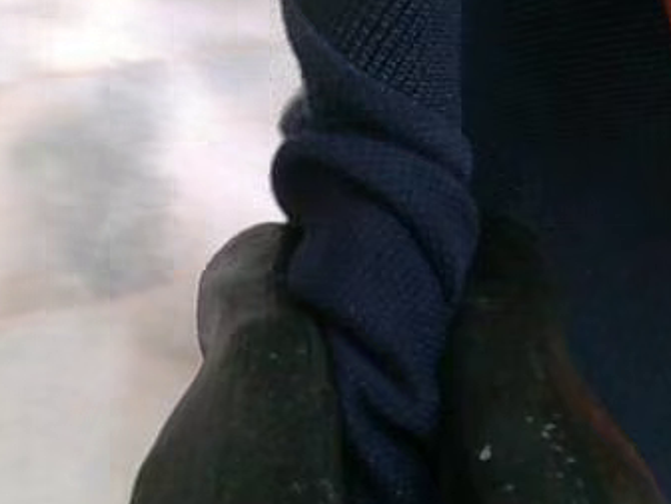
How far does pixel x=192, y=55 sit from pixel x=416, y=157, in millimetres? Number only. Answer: 791
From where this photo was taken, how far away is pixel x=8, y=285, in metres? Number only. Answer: 0.744
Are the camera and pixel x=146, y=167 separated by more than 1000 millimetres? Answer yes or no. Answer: No.
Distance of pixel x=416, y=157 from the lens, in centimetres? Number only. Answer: 6.7
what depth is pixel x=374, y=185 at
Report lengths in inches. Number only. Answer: 2.7
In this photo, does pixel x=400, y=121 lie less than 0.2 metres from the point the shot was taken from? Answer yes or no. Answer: Yes.
